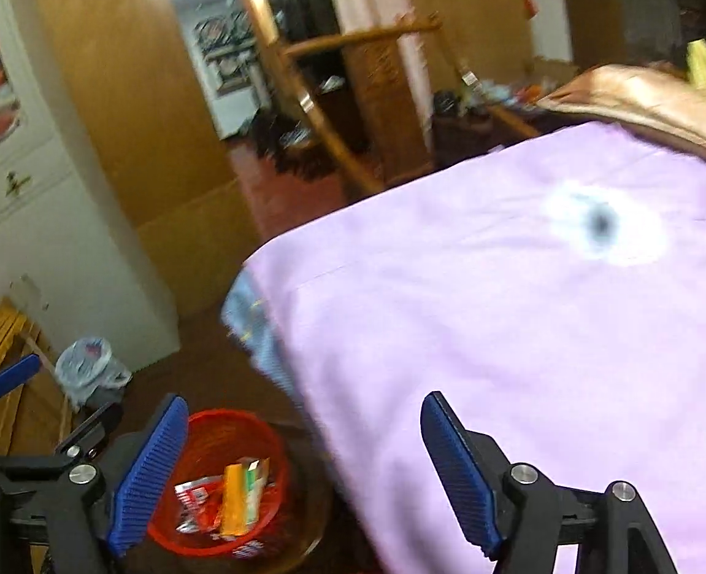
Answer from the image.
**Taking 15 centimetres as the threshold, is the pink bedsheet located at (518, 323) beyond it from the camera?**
Yep.

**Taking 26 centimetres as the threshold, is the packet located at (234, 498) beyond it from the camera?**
Yep.

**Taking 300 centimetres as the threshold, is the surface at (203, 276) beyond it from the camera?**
Nope.

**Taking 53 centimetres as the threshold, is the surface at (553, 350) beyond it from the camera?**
Nope.

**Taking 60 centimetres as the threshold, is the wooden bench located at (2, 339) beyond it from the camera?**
Yep.

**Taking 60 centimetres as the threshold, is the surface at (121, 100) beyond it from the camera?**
Yep.

